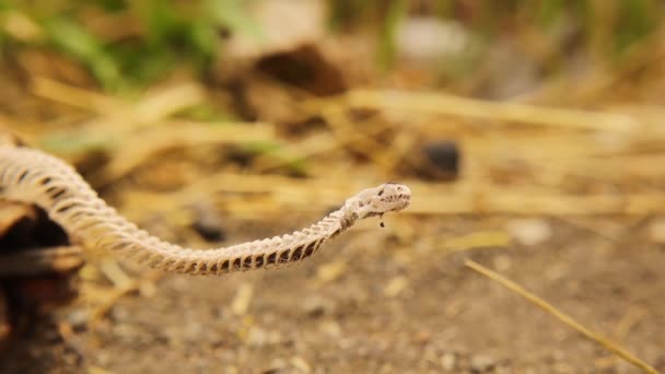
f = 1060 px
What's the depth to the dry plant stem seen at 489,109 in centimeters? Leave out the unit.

39.8

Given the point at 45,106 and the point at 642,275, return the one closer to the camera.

point at 642,275

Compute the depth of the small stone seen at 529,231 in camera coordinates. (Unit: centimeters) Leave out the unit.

32.9

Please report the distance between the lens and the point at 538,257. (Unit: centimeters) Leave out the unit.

31.3

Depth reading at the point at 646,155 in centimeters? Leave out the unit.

40.4

